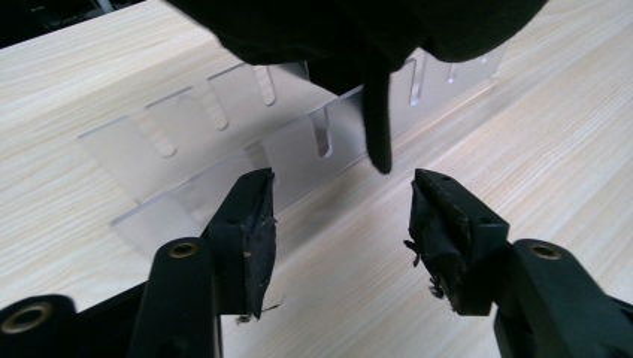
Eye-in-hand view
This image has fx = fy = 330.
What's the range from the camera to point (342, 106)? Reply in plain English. About 180 millimeters from the camera.
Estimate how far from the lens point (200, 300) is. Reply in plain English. About 56 millimeters.
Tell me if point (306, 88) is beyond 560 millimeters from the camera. no
